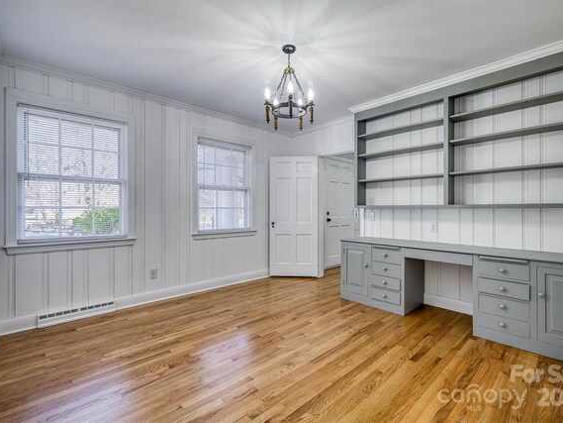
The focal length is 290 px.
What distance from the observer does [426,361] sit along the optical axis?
2.24 m

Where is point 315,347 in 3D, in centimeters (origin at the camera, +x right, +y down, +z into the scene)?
(29, 116, 250)

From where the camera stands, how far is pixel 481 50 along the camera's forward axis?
2600mm

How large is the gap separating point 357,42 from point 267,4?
2.83ft

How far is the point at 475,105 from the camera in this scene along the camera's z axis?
3109 millimetres

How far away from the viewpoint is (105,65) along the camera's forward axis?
3.09 m

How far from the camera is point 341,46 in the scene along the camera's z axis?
8.49 ft

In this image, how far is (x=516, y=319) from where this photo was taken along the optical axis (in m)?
2.38

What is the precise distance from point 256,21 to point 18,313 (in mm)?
3527

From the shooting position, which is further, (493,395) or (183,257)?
(183,257)

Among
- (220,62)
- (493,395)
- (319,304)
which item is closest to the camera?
(493,395)

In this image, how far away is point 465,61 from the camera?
2816 millimetres

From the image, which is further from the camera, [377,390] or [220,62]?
[220,62]

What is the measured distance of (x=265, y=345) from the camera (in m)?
2.56

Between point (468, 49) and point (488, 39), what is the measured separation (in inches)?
7.1

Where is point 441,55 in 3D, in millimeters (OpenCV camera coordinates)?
(1537, -1484, 2720)

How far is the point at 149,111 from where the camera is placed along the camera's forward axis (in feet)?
12.7

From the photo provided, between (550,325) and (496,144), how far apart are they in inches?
70.2

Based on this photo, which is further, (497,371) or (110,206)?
(110,206)

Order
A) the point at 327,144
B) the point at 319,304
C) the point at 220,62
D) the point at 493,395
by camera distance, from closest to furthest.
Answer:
the point at 493,395, the point at 220,62, the point at 319,304, the point at 327,144

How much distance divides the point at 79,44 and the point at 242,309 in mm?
3061

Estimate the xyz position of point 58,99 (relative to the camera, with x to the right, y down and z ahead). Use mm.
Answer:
(-2348, -1185, 3225)

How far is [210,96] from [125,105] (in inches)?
40.0
